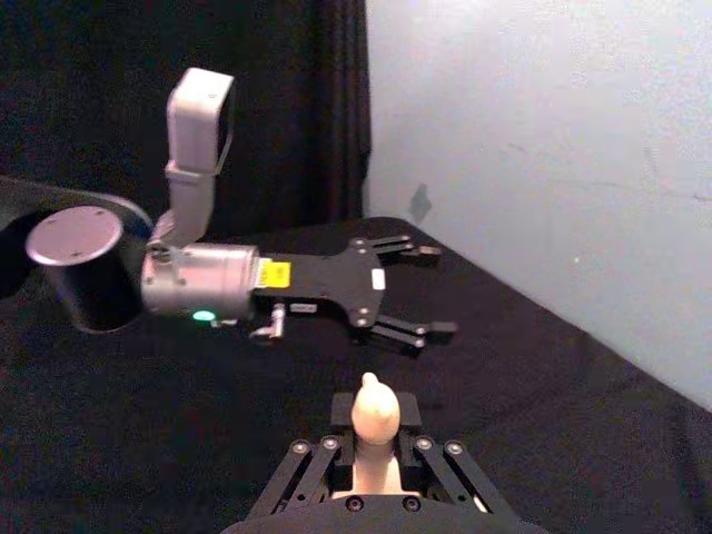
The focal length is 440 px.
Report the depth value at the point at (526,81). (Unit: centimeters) 51.5 centimeters
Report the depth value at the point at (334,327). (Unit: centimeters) 50.5 centimeters
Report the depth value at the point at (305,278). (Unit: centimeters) 32.4 centimeters
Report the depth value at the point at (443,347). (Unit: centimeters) 47.1 centimeters
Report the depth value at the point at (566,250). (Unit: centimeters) 50.9 centimeters
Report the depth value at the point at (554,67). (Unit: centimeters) 47.6 centimeters
